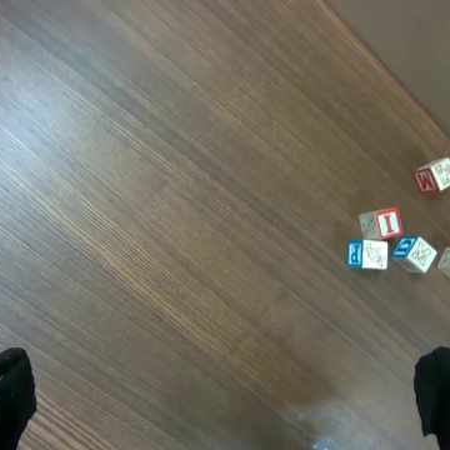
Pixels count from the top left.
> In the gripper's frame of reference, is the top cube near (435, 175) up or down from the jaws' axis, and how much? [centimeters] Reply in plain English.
The up/down move of the end effector in its own frame that lines it up with the top cube near (435, 175) is 7.8 centimeters down.
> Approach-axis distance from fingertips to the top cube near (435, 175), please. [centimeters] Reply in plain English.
Depth-wise, along the approach, the top cube near (435, 175) lies in front of the fingers by 36.8 centimeters.
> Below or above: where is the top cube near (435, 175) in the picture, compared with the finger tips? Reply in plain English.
The top cube near (435, 175) appears above the finger tips in the picture.
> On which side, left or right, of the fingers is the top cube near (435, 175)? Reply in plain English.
Relative to my fingers, the top cube near (435, 175) is on my right.
